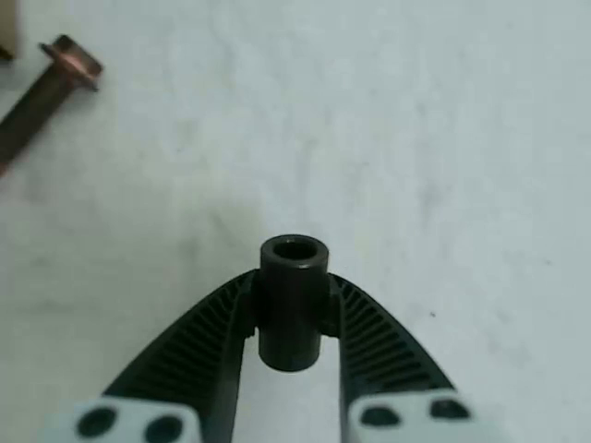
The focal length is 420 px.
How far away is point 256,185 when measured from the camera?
0.508 feet

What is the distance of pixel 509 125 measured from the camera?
167 mm

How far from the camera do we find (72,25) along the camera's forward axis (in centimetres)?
15.4

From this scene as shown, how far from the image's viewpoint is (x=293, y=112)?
0.159 m

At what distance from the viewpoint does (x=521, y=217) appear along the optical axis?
16.4cm

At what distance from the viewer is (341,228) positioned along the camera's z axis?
0.156 metres

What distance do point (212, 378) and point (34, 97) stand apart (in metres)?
0.121

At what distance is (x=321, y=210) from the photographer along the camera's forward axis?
0.156 m

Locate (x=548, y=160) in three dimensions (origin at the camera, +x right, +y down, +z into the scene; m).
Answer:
(0.098, -0.025, 0.167)

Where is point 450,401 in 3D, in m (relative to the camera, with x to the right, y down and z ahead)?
(0.028, 0.034, 0.079)

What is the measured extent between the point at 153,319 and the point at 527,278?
14.1 cm

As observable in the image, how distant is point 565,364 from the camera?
161 mm

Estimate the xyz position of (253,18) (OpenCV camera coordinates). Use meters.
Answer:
(-0.019, -0.078, 0.160)

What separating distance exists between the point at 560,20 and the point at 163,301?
0.196 meters

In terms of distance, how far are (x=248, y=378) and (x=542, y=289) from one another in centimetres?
11.7

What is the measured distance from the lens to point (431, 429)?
73 mm

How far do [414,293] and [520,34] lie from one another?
11.5 centimetres

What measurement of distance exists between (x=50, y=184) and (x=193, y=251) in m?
0.056
